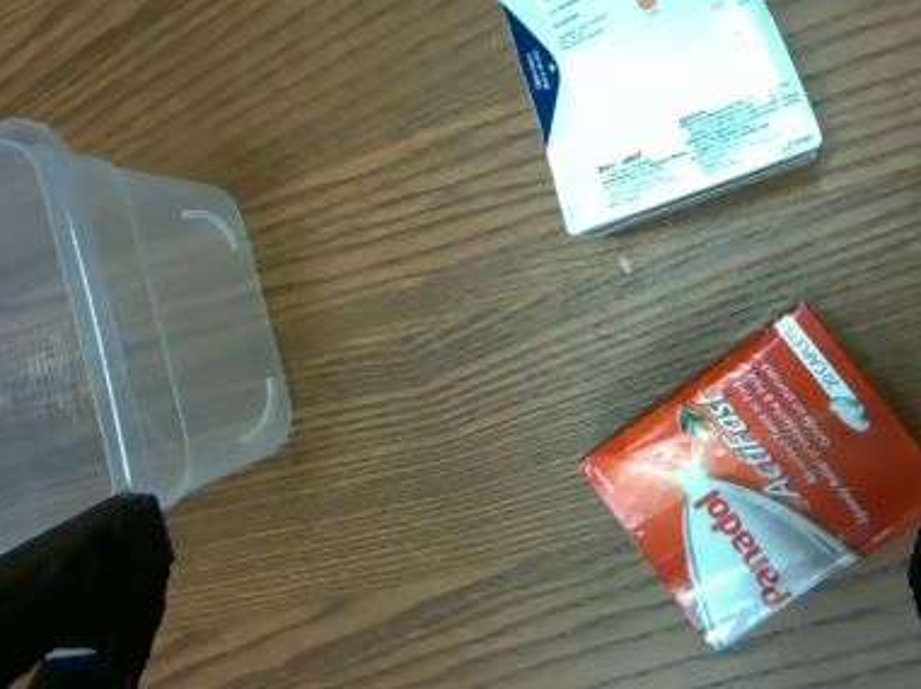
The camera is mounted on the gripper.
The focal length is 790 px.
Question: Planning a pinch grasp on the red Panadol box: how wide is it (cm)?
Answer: 8.5 cm

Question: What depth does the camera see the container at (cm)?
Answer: 25.2 cm

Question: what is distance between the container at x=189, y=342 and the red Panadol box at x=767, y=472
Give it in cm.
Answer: 18.5 cm

